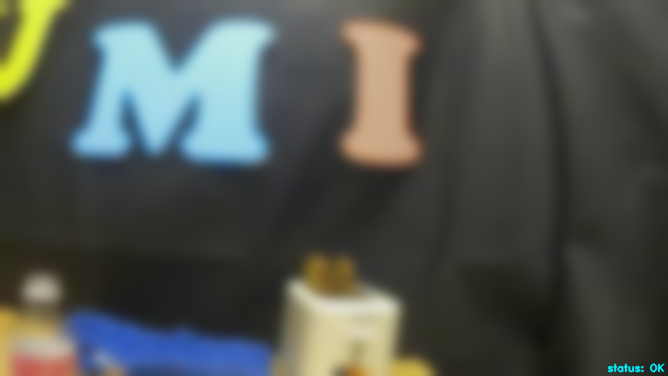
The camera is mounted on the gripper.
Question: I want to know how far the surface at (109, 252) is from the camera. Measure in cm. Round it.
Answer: 62

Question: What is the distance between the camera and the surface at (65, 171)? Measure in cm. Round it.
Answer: 61

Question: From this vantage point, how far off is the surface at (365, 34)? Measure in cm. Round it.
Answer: 77

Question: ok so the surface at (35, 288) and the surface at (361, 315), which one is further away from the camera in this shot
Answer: surface at (361, 315)

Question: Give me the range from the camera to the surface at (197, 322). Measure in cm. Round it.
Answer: 65

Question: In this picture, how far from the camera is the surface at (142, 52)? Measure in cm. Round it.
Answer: 67

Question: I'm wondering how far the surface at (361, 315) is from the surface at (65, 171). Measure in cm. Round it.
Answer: 57

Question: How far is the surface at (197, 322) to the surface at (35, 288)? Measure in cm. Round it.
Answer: 45

